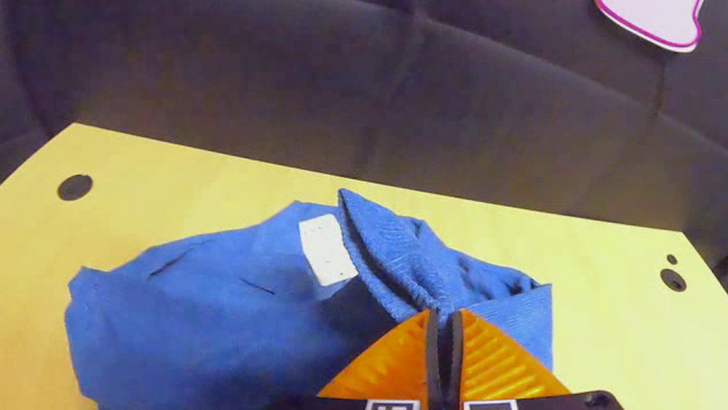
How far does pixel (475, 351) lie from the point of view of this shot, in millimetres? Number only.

107

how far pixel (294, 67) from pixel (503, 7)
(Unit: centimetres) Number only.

23.4

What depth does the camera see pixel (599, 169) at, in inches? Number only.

17.0

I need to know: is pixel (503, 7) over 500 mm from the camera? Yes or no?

no

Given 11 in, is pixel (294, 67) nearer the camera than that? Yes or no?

no

